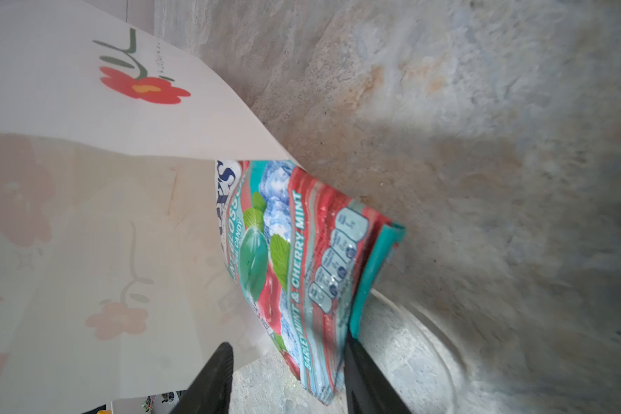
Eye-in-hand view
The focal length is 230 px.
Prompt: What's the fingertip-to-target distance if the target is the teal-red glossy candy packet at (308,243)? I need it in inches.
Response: 1.7 in from the fingertips.

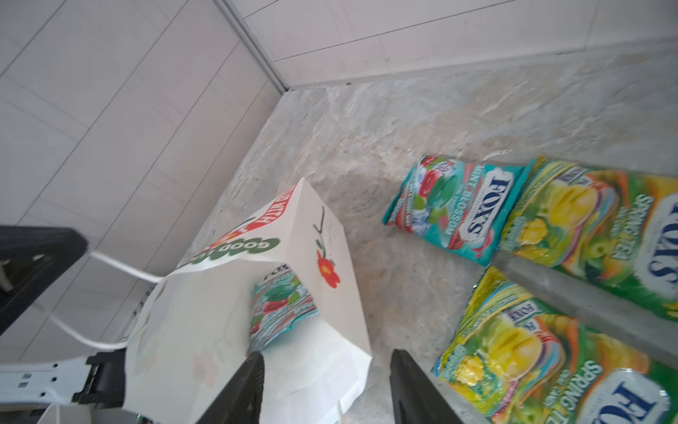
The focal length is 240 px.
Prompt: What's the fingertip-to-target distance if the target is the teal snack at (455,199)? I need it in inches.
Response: 11.7 in from the fingertips.

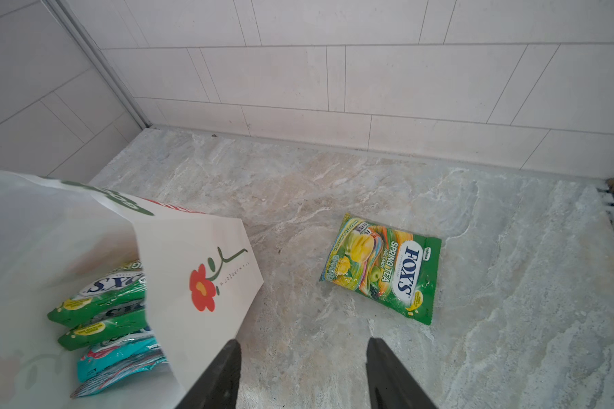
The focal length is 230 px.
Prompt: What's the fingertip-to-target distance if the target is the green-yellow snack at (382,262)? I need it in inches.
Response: 11.3 in from the fingertips.

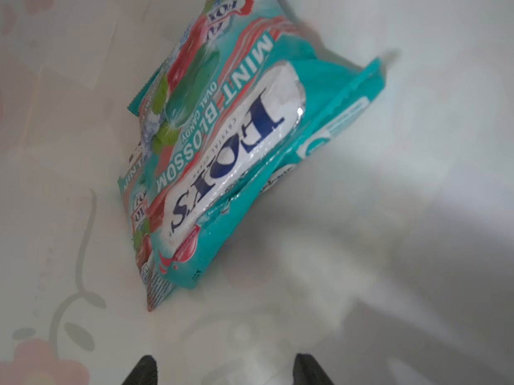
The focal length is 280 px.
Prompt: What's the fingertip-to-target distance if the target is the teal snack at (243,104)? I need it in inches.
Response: 4.1 in from the fingertips.

